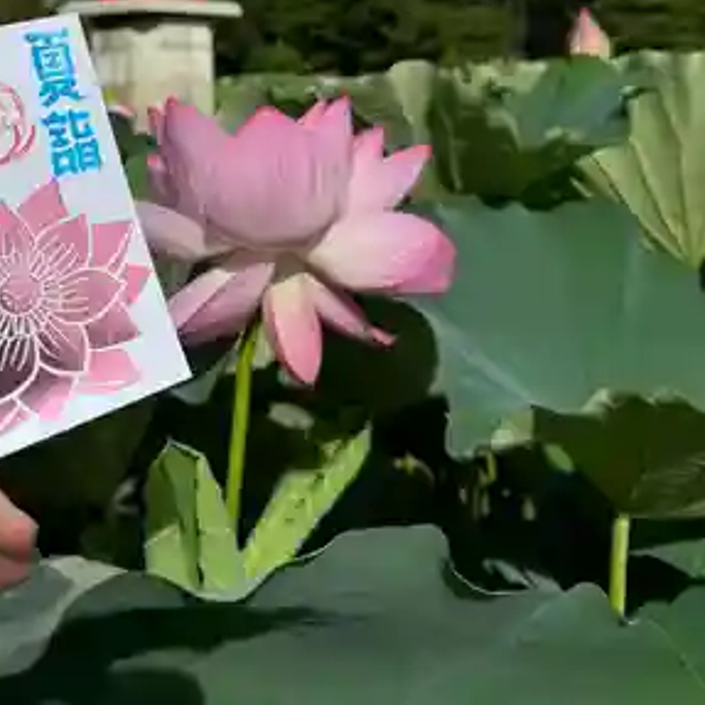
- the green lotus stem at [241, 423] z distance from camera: 1.52 m
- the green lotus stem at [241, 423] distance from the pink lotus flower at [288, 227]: 0.15 m
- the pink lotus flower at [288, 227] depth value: 1.48 m
